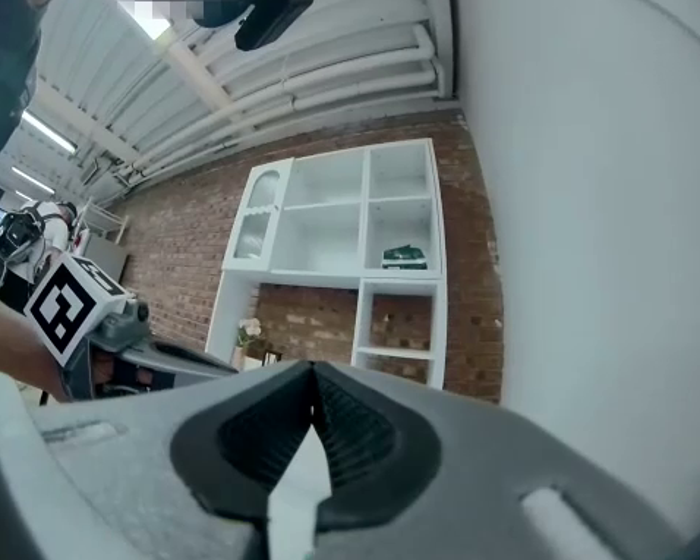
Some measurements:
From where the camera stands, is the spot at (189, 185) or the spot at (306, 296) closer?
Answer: Should be the spot at (306, 296).
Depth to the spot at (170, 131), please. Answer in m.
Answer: Close to 1.84 meters.
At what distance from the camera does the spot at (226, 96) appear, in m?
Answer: Around 1.46 meters.
